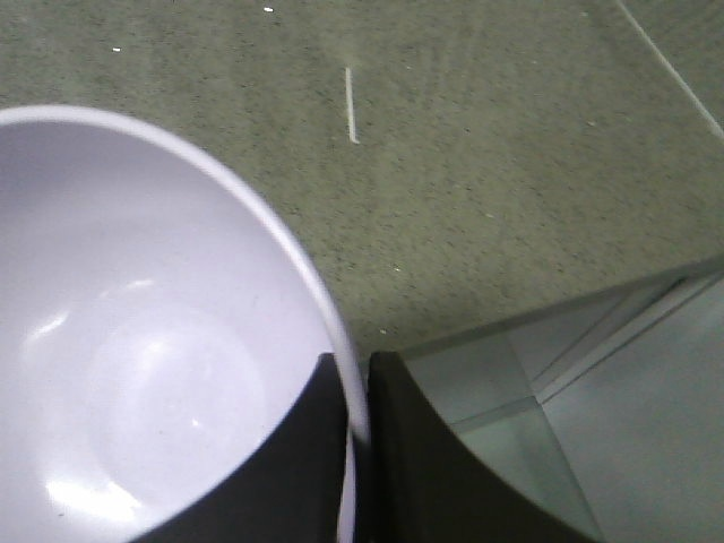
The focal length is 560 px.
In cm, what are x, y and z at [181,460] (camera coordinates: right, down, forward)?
(-5.0, 5.8, 15.8)

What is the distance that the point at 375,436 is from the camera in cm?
9.9

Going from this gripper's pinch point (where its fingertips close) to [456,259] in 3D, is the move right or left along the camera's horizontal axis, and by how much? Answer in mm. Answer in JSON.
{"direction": "right", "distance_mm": 74}

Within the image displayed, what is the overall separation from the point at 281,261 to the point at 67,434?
83 millimetres

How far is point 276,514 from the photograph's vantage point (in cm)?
6.3

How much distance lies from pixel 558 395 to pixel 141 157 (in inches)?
40.46

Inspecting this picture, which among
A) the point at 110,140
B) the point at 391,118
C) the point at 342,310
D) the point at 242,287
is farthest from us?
the point at 391,118

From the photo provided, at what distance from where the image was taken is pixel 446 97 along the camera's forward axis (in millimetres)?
516

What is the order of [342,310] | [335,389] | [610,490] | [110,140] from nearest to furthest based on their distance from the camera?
[335,389] < [110,140] < [342,310] < [610,490]

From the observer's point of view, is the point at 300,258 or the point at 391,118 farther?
the point at 391,118

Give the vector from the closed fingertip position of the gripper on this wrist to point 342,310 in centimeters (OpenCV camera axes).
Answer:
(-1.4, 1.2, 29.6)

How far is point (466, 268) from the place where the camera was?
0.431 meters

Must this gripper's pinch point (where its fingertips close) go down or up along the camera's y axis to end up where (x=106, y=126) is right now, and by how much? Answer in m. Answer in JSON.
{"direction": "up", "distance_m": 0.058}

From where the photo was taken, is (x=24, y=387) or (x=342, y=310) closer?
(x=24, y=387)

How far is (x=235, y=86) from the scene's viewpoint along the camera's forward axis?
526 mm

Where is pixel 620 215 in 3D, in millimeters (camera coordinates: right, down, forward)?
(207, -31, 453)

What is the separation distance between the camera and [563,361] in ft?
3.051

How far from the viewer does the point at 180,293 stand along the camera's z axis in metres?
0.162

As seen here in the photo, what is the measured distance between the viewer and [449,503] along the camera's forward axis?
0.217ft

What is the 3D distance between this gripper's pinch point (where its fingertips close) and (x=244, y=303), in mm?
49

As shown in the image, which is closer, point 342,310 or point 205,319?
point 205,319

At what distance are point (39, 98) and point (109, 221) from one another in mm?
450

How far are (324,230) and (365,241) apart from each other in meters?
0.035

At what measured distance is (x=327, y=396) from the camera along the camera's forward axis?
95 mm

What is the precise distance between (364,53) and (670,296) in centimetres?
43.4

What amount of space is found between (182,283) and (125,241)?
19 millimetres

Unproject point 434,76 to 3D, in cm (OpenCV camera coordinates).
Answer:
(6.9, -16.7, 52.9)
